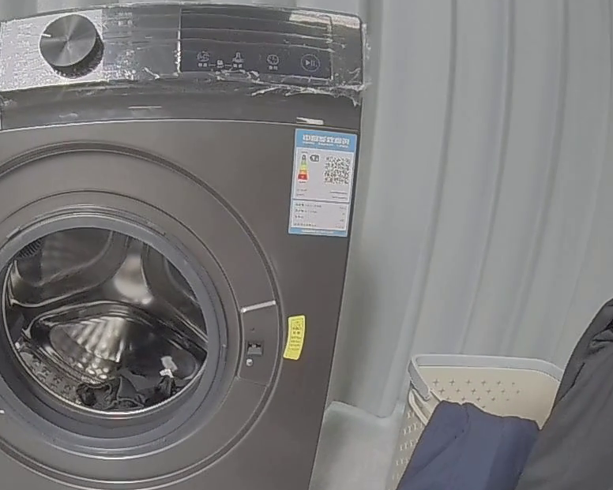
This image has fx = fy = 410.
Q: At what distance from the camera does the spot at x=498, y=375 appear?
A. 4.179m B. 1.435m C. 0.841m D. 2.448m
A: C
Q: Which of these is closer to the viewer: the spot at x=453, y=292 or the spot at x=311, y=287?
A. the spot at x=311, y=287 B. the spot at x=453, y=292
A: A
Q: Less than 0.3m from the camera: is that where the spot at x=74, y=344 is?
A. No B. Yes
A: A
